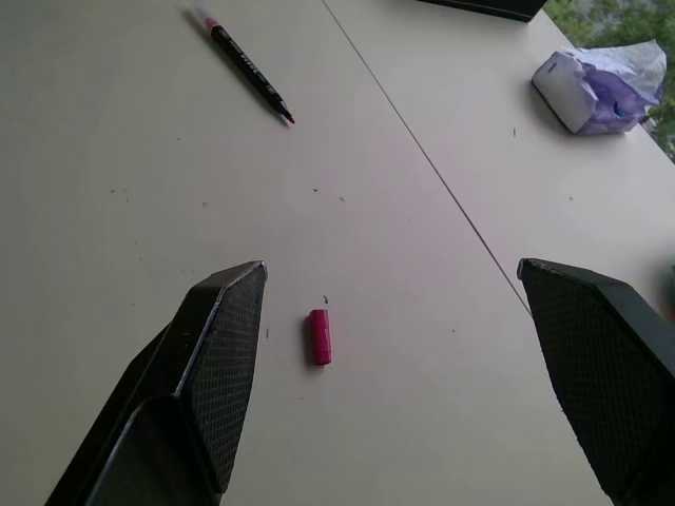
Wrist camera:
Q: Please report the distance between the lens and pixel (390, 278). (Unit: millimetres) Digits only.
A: 298
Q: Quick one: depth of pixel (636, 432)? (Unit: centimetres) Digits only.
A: 6
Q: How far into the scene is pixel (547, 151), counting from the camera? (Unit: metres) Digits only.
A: 0.43
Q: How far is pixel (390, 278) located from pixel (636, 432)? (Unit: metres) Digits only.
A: 0.24
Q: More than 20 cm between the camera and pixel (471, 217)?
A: yes
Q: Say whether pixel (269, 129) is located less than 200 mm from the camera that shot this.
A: no
